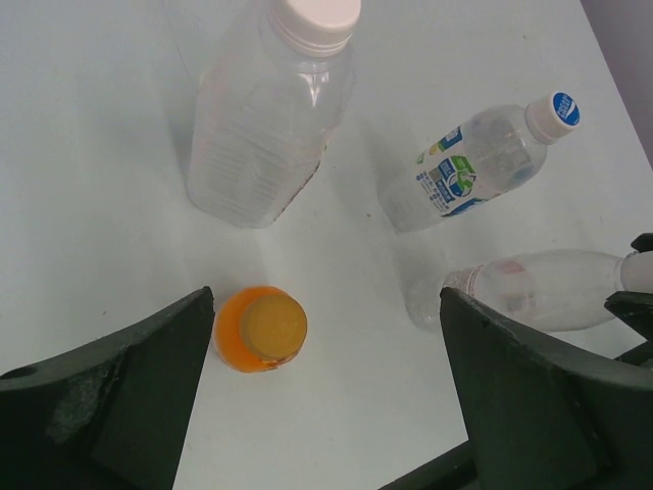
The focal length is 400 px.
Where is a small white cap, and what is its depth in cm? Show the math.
Location: (638, 264)
Edges: (637, 253), (637, 291)
Size in pixels = 291 − 253 = 38 px
Real size ≈ 2.2 cm
Depth = focal length × real size / size in pixels = 400 × 2.2 / 38 = 23.2 cm
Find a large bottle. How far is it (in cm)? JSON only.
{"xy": [272, 97], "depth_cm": 20.1}
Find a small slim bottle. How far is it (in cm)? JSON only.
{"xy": [554, 290], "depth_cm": 26.4}
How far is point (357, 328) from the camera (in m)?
0.387
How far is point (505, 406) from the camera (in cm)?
9.4
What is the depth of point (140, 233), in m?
0.336
